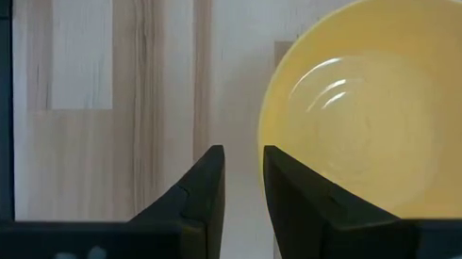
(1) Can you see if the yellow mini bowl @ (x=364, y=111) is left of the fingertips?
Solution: No.
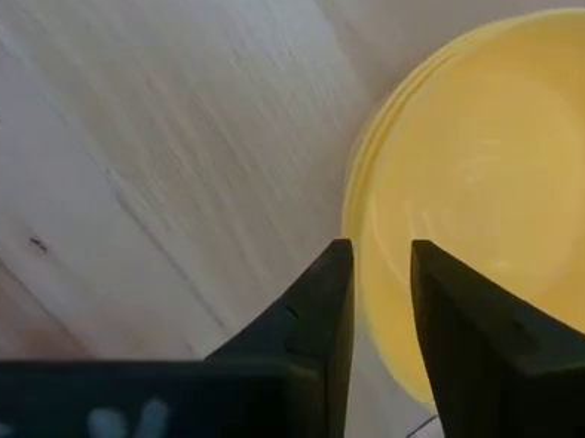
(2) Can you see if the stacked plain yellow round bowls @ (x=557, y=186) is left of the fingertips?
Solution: No.
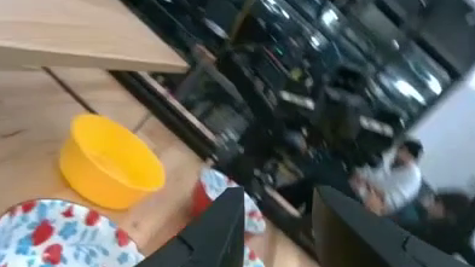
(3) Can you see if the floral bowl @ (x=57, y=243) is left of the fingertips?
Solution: Yes.
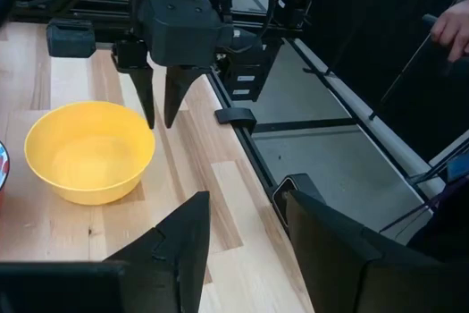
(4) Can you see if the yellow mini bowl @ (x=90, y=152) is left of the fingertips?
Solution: Yes.
